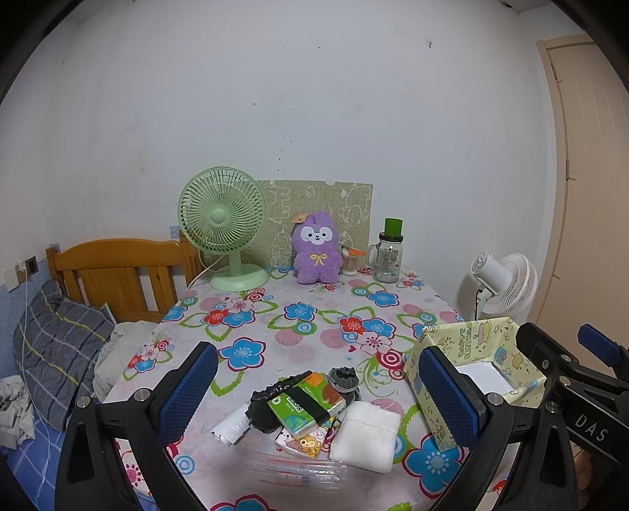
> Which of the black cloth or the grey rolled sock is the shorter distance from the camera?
The black cloth.
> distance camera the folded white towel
0.229m.
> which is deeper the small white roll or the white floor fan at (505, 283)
The white floor fan.
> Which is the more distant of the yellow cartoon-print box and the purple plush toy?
The purple plush toy.
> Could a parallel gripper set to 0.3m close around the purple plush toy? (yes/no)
Yes.
